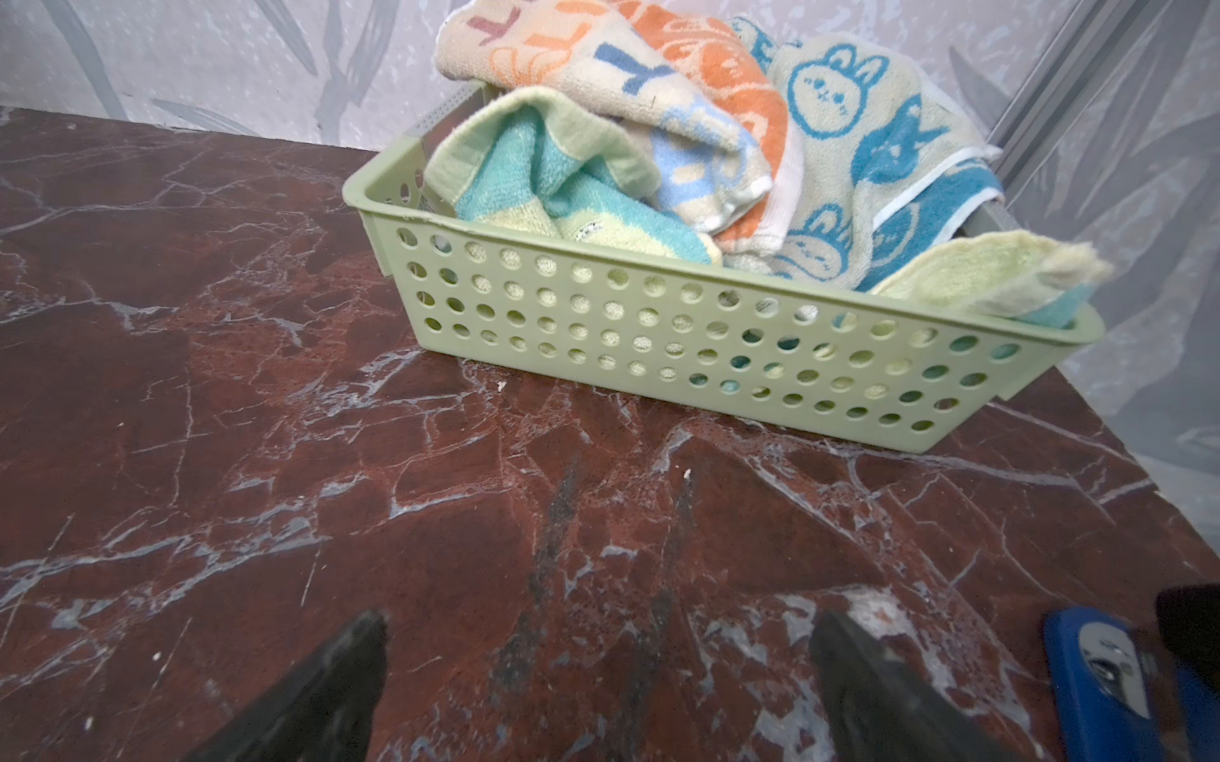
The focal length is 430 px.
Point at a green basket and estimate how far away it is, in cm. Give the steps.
Location: (853, 366)
Edge pixels: (350, 177), (978, 408)
Size in pixels = sqrt((978 - 350)^2 + (408 - 177)^2) = 669 px
Real size: about 28.0 cm
Depth = focal length * real size / size in pixels = 430 * 28.0 / 669 = 18.0 cm
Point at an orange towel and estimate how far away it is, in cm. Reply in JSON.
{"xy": [696, 43], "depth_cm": 23.7}
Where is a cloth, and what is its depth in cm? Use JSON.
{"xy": [540, 167], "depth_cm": 16.7}
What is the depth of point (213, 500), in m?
0.17
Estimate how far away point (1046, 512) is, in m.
0.20
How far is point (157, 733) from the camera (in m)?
0.13
